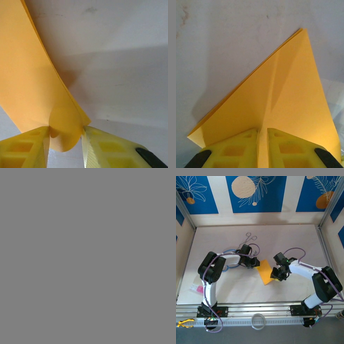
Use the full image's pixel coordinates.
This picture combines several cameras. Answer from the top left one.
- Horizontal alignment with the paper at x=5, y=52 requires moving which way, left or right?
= left
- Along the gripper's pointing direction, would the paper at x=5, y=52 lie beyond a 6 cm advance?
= no
